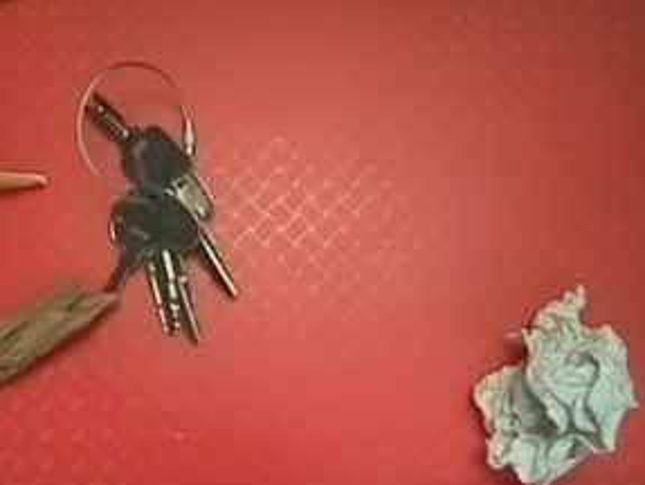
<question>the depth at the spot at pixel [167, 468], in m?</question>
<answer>Estimated at 0.265 m.</answer>
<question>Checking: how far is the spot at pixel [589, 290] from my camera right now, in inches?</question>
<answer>Depth: 11.6 in.</answer>
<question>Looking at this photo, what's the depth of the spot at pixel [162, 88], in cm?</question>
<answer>It's roughly 29.6 cm from the lens.</answer>
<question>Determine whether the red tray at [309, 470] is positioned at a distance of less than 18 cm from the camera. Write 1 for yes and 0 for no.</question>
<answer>0</answer>
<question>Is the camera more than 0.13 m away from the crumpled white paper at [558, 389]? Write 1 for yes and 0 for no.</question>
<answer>1</answer>
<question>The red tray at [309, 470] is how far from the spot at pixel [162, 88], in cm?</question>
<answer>Just about 15.8 cm.</answer>
